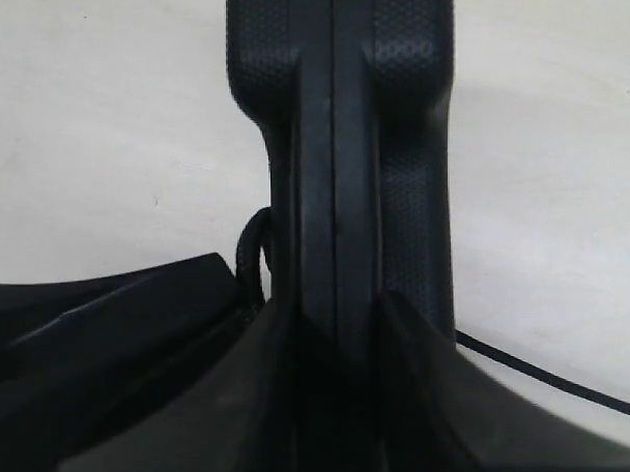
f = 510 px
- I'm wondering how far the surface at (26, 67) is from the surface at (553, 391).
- Around 41.4 centimeters.
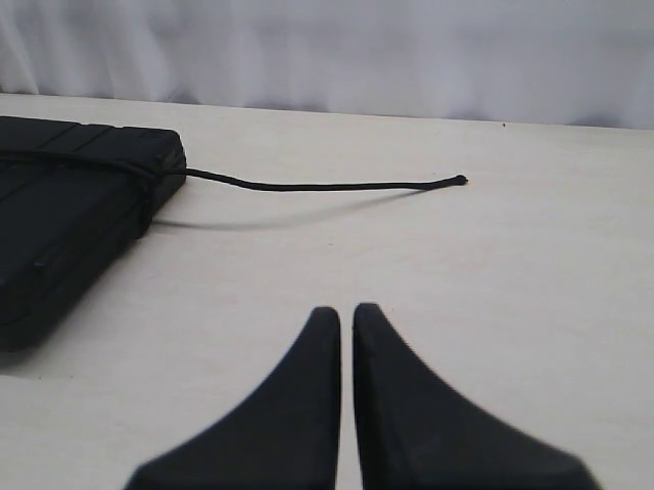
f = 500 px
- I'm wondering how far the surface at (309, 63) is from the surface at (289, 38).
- Around 4.2 centimeters.
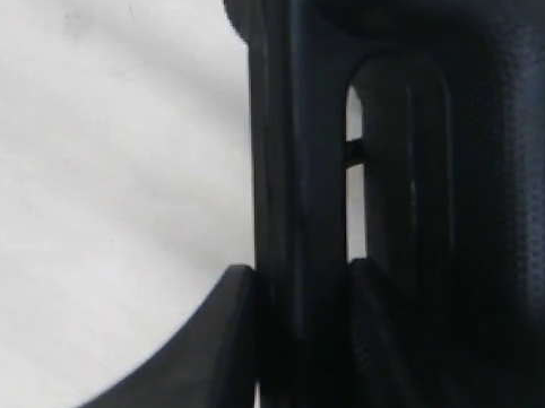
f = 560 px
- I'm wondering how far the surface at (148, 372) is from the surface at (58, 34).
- Around 26.7 centimeters.
